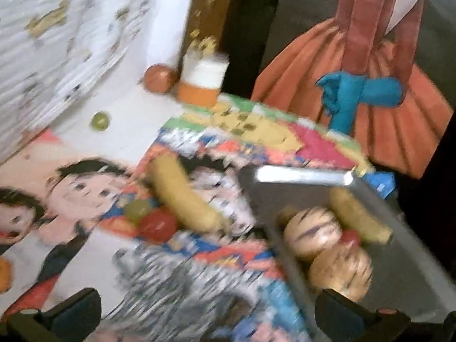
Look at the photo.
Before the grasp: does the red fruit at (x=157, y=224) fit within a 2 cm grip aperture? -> no
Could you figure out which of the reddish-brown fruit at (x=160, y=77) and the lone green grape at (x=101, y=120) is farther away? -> The reddish-brown fruit is deeper.
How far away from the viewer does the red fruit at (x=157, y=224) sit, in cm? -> Roughly 27.0 cm from the viewpoint.
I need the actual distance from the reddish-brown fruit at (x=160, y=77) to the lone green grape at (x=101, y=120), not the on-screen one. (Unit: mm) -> My estimate is 220 mm.
